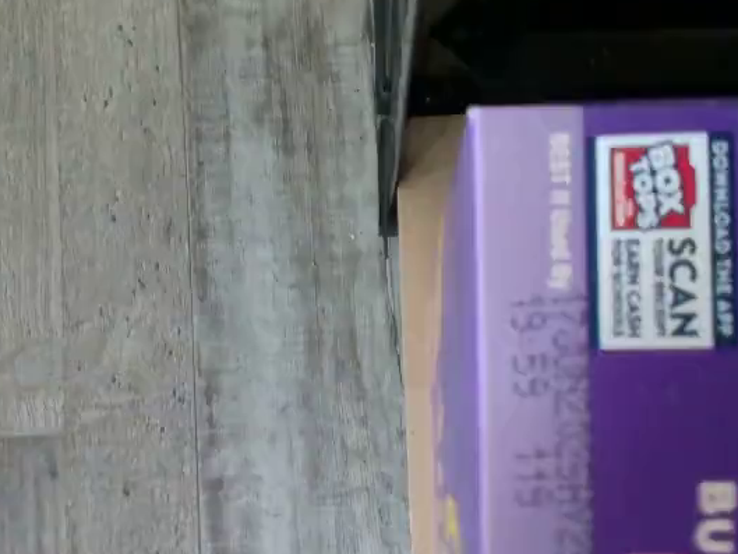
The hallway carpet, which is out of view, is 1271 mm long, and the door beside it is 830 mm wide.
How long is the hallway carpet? 1271 mm
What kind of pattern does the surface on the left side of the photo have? It has a weathered, grey wood-grain pattern with thin seams between planks.
farther from camera: the spot at pixel (x=476, y=143) than the point at pixel (x=422, y=307)? Yes or no? No.
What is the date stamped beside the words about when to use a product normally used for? It tells people when the product is at its best to use.
Distance from camera to the spot at pixel (x=695, y=392): does it exceed 200 mm? Yes or no? No.
Could you figure out which of the spot at pixel (x=32, y=39) and the spot at pixel (x=583, y=497) is farther away? spot at pixel (x=32, y=39)
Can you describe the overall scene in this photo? A purple package with printed labels sits on the right, partly out of frame and turned on its side. The left side is a grey wood-look surface, with a narrow tan strip beside the package and a dark area at the top right.
i need the depth for the spot at pixel (x=176, y=130)
Answer in mm. 378
